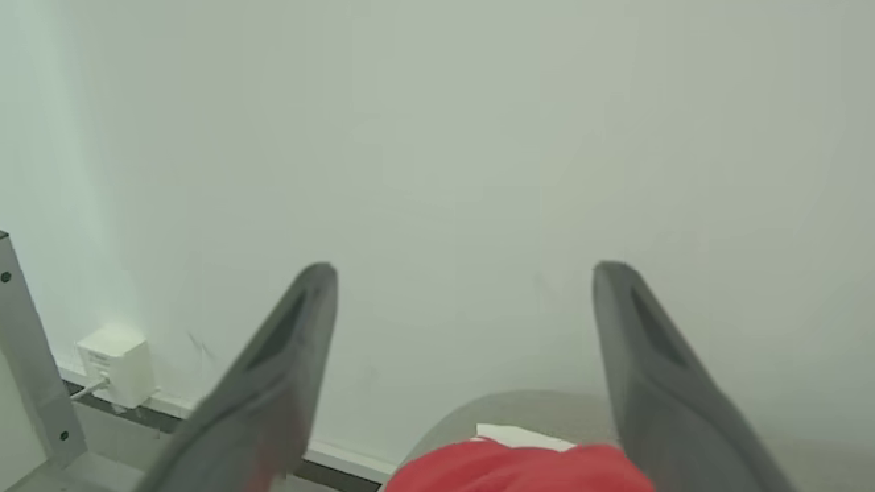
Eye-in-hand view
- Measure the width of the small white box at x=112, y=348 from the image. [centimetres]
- 9.2 centimetres.
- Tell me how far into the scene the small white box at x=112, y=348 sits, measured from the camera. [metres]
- 0.850 metres.
